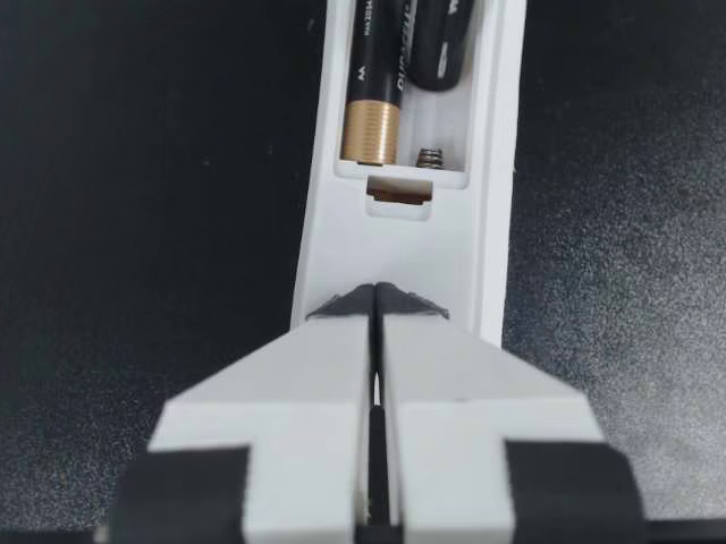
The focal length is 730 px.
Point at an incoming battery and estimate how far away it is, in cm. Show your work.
Location: (437, 51)
Endpoints: (411, 39), (464, 48)
Span in pixels = sqrt((464 - 411)^2 + (48 - 39)^2) = 54 px
True span ≈ 1.3 cm
Depth = focal length * true span / span in pixels = 730 * 1.3 / 54 = 17.6 cm
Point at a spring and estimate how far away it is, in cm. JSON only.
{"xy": [428, 156], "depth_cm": 18.0}
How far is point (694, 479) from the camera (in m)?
0.194
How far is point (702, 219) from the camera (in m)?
0.200
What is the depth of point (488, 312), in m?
0.175
